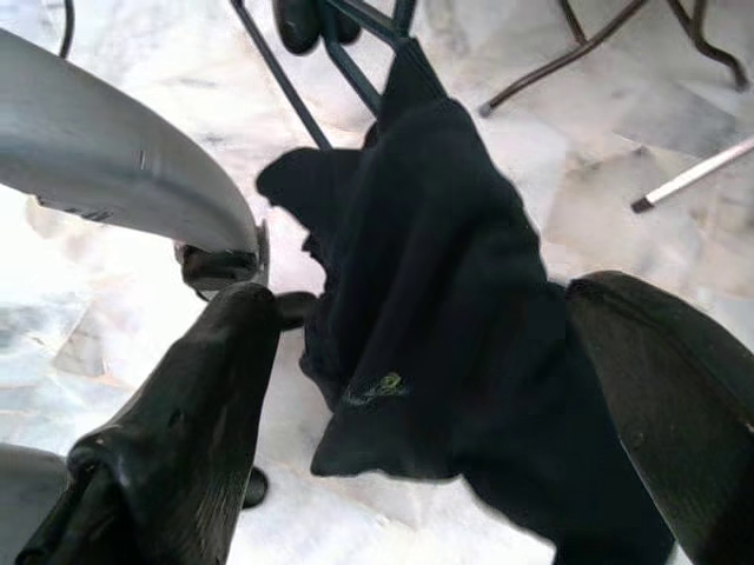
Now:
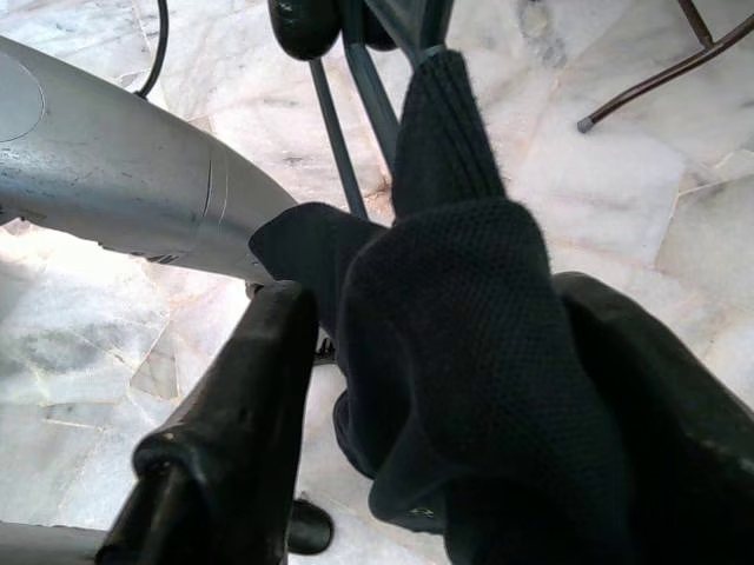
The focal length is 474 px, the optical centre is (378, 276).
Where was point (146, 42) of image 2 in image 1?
[48, 15]
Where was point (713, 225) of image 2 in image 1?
[591, 198]
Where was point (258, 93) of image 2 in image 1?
[174, 73]
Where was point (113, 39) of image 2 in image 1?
[7, 8]
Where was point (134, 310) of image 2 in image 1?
[53, 291]
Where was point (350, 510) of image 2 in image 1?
[283, 465]
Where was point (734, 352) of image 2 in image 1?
hidden
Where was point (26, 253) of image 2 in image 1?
out of view
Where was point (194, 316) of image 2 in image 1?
[118, 294]
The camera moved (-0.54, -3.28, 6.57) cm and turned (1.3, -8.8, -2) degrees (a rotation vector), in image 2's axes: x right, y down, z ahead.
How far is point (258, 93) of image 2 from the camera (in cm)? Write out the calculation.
In image 1: (174, 73)
Lens distortion: small
With the camera's turn undone = (174, 73) rotated by (-1.3, 8.8, 2) degrees = (263, 90)
Disparity in x = 263 - 258 = 5 px, too small to triangulate
Depth: about 108.6 cm
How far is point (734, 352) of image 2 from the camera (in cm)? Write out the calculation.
In image 1: hidden, so can't triangulate
Depth: about 76.7 cm
